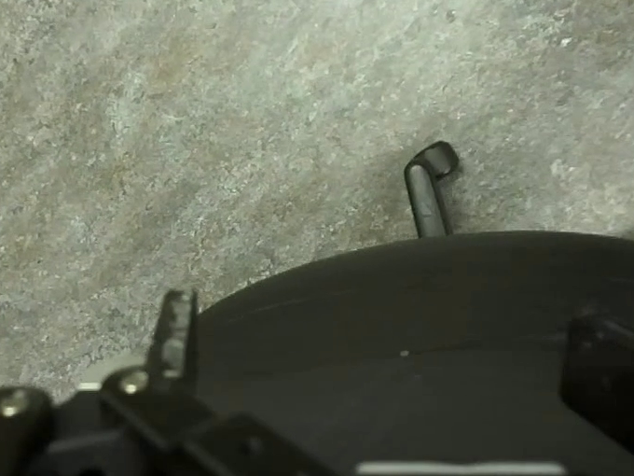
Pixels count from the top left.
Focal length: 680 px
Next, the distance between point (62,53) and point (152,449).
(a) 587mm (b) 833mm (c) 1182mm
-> (c)
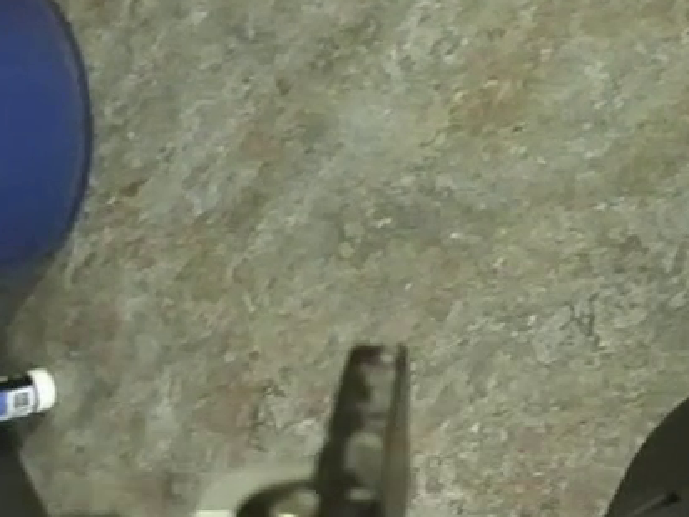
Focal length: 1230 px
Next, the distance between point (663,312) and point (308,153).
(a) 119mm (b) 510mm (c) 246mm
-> (b)
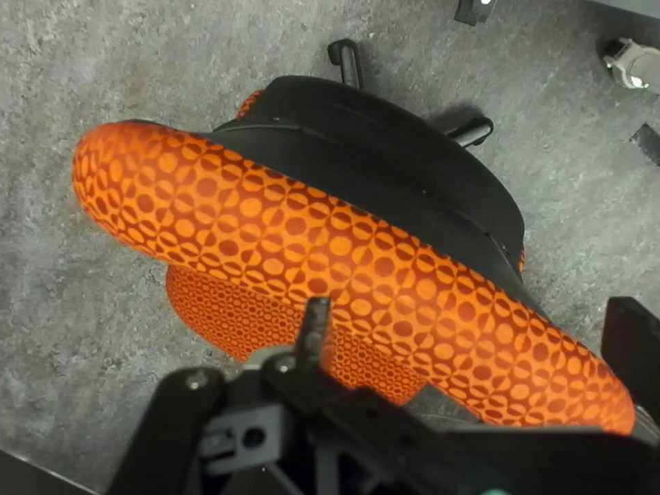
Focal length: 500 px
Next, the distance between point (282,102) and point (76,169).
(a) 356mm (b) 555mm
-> (a)
